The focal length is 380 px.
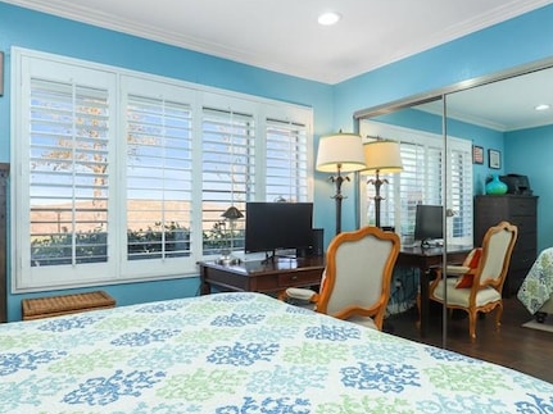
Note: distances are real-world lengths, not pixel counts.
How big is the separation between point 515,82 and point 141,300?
3083 mm

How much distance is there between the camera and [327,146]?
3.36 meters

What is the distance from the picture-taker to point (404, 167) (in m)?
3.46

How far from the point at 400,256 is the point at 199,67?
2384 millimetres

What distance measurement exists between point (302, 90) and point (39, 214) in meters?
2.61

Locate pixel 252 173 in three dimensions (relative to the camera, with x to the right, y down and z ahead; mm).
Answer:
(-225, -297, 3439)

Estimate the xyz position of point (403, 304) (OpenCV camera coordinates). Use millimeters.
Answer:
(1113, 862, 3448)

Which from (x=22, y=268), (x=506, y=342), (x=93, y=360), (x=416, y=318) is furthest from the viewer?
(x=416, y=318)

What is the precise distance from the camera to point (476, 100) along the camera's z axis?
2.97 m

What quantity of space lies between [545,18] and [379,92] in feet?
4.34

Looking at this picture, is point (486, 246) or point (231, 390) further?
point (486, 246)

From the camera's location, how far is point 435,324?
3269 millimetres

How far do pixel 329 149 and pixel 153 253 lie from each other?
1.69 m

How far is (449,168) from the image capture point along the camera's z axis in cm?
313

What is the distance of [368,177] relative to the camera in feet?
12.7

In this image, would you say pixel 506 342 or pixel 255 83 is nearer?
pixel 506 342

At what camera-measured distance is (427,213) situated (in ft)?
10.8

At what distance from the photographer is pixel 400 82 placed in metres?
3.45

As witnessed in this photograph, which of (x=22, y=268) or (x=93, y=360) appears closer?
(x=93, y=360)

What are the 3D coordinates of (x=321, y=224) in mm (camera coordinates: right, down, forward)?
(450, 185, 3957)

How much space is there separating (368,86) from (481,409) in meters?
3.42

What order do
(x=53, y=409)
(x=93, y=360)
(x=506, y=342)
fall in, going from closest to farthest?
(x=53, y=409) < (x=93, y=360) < (x=506, y=342)

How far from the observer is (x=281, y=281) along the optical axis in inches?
111
